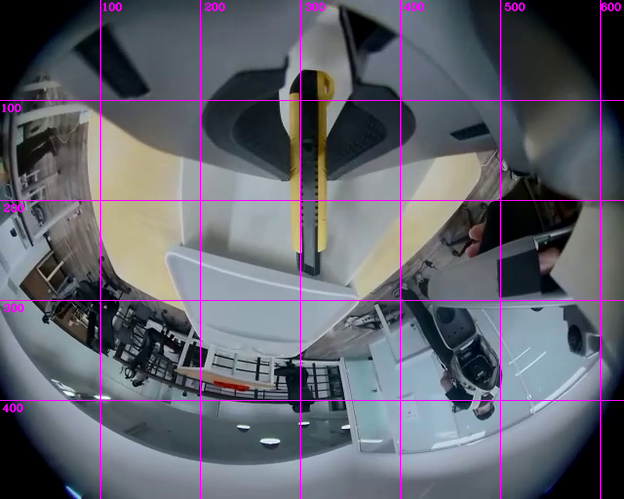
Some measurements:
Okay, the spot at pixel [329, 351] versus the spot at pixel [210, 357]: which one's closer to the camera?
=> spot at pixel [210, 357]
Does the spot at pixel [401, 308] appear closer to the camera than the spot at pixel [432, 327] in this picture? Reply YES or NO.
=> NO
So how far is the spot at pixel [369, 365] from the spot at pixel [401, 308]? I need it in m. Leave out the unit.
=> 2.52
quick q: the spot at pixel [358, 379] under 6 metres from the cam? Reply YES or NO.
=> YES
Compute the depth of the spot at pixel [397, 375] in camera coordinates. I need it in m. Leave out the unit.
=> 1.88
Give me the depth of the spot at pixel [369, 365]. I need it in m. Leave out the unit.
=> 3.07
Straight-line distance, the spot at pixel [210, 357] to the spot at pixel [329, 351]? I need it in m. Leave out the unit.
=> 2.35
